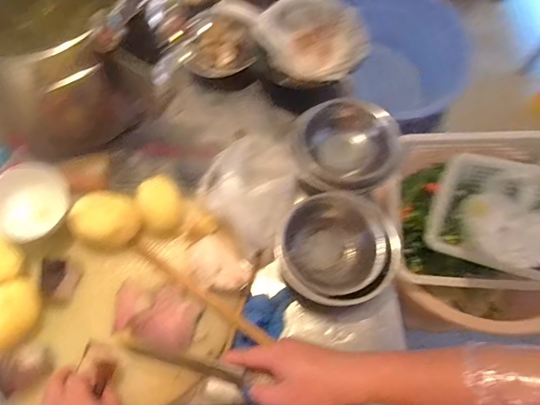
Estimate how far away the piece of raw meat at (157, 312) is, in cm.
54.5
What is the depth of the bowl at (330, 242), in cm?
57.8
